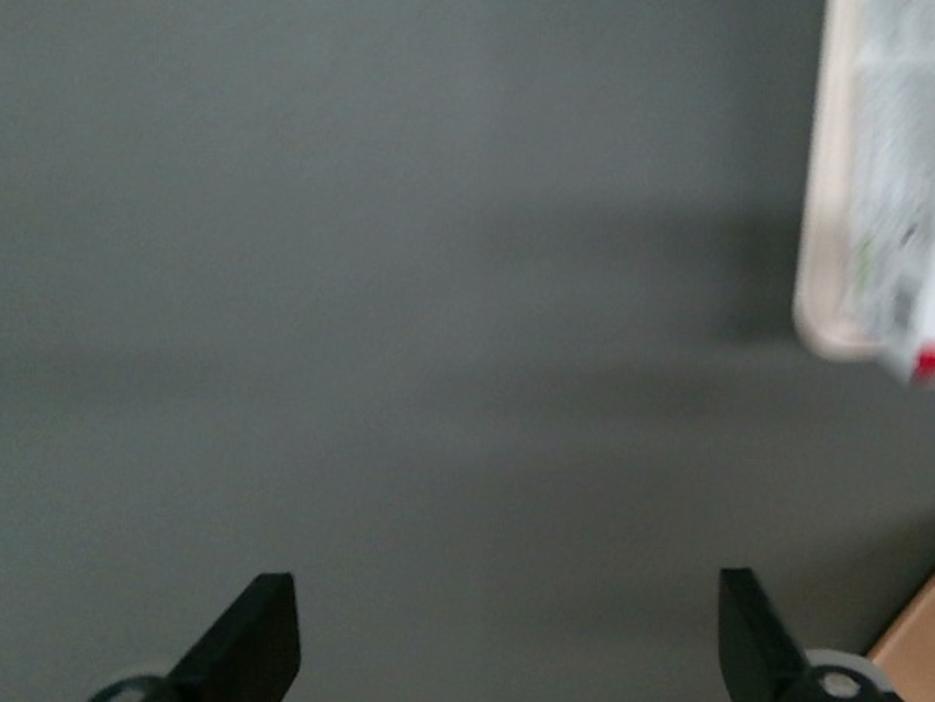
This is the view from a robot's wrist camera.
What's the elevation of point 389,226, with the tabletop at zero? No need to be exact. around 0 centimetres
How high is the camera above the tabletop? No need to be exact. around 41 centimetres
